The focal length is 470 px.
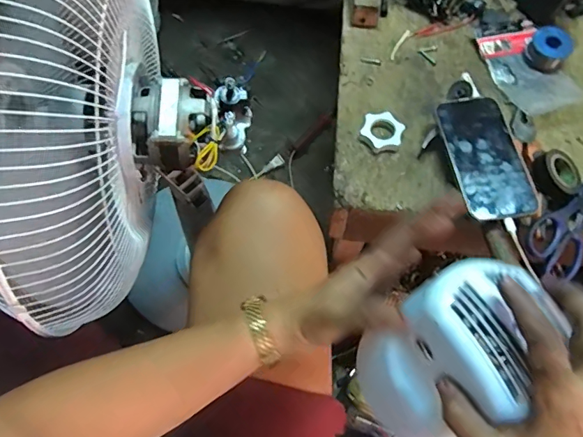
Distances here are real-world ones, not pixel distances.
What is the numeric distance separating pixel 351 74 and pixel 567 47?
290 millimetres

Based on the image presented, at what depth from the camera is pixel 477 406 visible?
314mm

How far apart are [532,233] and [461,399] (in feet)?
0.943

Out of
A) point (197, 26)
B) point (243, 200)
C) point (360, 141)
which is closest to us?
point (243, 200)

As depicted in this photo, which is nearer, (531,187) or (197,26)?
(531,187)

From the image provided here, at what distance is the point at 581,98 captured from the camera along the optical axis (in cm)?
62.5

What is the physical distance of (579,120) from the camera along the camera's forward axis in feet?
2.036

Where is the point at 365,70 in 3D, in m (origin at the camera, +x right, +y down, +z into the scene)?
(0.103, -0.209, 0.650)

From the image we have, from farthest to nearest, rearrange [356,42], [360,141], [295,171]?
[295,171] > [356,42] > [360,141]

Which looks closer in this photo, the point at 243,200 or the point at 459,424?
the point at 459,424

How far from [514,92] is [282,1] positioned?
26.58 inches

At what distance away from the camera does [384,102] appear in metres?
0.631

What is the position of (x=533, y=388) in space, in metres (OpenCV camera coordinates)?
(0.142, 0.099, 0.287)

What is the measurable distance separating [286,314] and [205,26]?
3.131 feet

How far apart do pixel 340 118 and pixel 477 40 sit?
23.9 centimetres

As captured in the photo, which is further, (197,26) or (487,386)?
(197,26)

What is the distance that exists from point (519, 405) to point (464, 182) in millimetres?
299

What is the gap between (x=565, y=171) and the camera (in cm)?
57.5

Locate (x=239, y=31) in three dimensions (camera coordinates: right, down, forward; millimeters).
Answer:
(-130, -466, 1125)

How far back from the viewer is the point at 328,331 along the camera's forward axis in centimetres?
34.8

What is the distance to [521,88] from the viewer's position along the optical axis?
63.4cm

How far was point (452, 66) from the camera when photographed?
65.6 centimetres

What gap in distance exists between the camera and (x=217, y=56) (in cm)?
106.7
